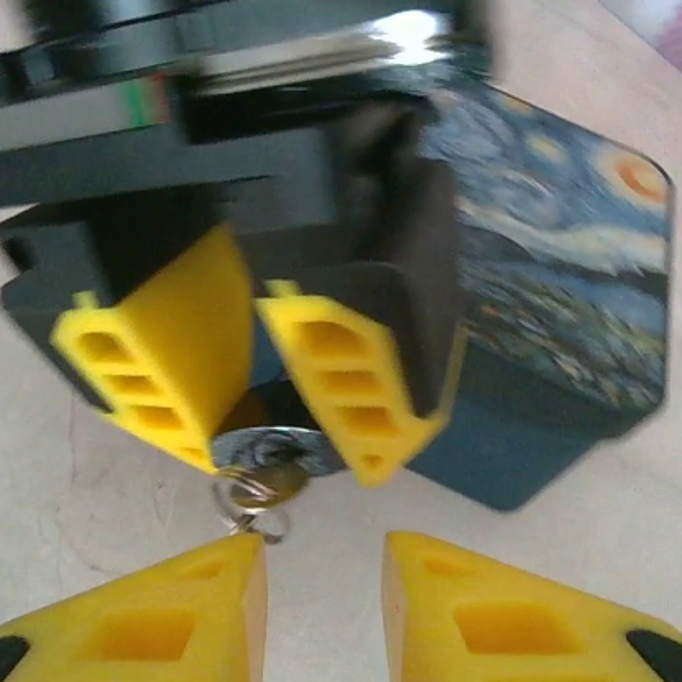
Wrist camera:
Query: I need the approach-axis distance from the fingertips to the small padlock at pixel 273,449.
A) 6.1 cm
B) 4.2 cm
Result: B
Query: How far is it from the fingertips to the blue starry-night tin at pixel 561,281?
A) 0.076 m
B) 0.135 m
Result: B
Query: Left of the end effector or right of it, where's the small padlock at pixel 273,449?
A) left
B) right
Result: A
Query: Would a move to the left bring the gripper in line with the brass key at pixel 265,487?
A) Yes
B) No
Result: A
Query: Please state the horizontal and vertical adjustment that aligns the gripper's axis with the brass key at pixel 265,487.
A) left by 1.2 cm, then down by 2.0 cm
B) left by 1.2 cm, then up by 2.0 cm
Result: A
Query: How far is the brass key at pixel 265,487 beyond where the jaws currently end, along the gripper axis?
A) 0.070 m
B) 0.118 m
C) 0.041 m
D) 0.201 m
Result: C
